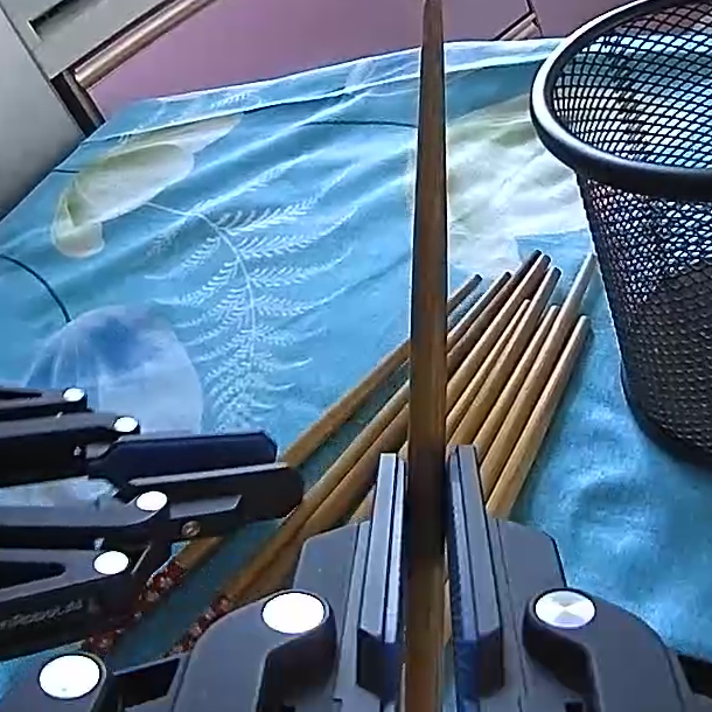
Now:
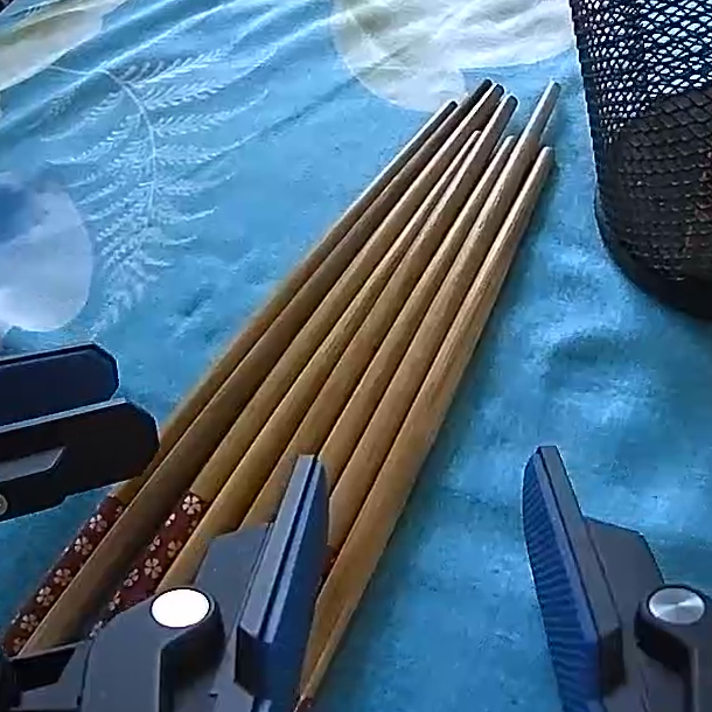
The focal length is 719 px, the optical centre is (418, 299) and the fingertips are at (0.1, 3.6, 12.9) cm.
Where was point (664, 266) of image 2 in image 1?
[670, 425]
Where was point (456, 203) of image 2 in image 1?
[511, 362]
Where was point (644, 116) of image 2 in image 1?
[656, 296]
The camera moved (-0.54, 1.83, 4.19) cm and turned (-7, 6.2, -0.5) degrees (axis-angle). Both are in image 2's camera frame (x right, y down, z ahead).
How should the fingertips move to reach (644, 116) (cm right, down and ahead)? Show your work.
In image 1: (656, 296)
Lens distortion: too large to triangulate
Estimated depth ≈ 12.2 cm
Right of the camera ≈ 4.1 cm
Down from the camera ≈ -3.3 cm
From the fingertips = (right, down, depth) − fingertips = (4.1, -3.3, 12.2) − (0.1, 3.6, 12.9) = (4.0, -6.9, -0.7) cm
Would closing now pinch that exact spot? no
